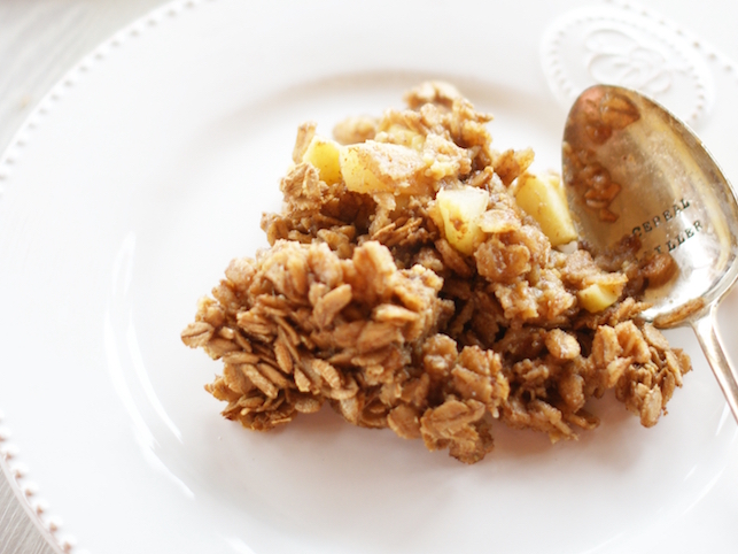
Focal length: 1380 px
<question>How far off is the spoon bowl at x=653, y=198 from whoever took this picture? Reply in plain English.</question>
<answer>Roughly 14 inches from the viewpoint.</answer>
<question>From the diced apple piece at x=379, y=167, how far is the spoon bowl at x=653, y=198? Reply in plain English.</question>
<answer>roughly 3 inches</answer>
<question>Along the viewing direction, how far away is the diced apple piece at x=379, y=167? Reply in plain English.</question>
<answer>About 13 inches.</answer>
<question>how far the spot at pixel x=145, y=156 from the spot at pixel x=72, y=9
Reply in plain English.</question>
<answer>The distance is about 3 inches.</answer>
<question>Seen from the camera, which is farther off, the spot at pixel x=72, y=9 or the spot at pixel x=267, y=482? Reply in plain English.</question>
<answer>The spot at pixel x=72, y=9.</answer>
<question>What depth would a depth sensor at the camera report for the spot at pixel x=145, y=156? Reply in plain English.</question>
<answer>Approximately 14 inches.</answer>
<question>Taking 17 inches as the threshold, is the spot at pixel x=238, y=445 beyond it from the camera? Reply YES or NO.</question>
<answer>NO</answer>
